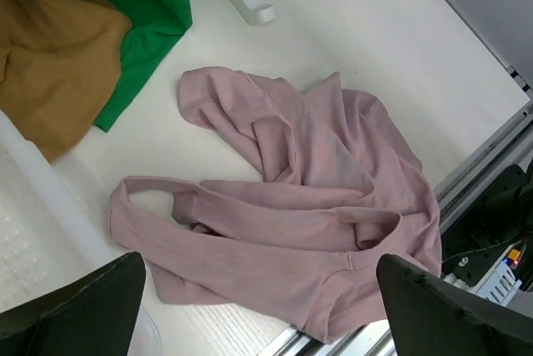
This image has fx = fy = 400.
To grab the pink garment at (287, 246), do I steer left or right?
right

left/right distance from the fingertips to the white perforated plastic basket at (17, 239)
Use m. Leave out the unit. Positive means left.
0.233

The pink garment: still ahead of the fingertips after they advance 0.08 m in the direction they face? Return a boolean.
True

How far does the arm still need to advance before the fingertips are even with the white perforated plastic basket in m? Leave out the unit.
0.136

